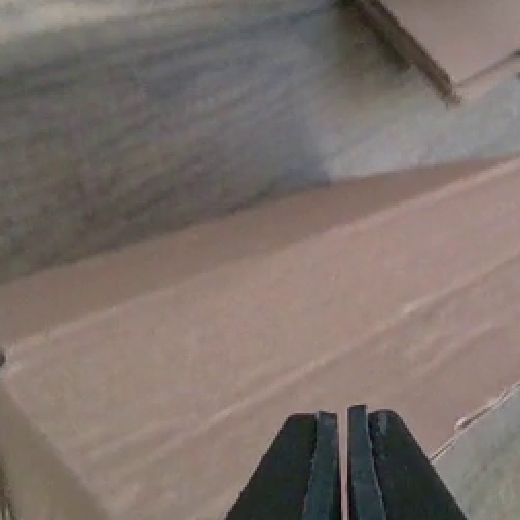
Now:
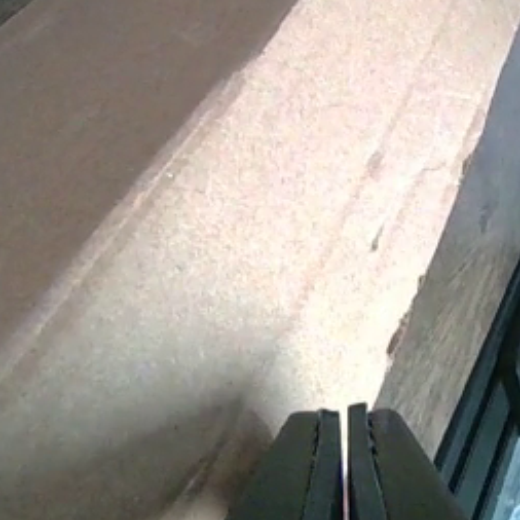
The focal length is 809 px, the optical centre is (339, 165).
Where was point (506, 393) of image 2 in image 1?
out of view
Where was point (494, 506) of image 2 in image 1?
out of view
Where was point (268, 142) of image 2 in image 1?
hidden
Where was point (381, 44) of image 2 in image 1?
hidden
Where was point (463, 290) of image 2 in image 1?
out of view
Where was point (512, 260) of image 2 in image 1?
out of view
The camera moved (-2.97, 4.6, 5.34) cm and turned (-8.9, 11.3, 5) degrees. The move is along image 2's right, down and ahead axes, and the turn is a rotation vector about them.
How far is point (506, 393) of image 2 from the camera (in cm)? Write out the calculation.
Match in image 1: out of view, so can't triangulate
Estimated depth: about 40.8 cm
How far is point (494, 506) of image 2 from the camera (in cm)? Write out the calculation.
Match in image 1: out of view, so can't triangulate
Estimated depth: about 38.1 cm
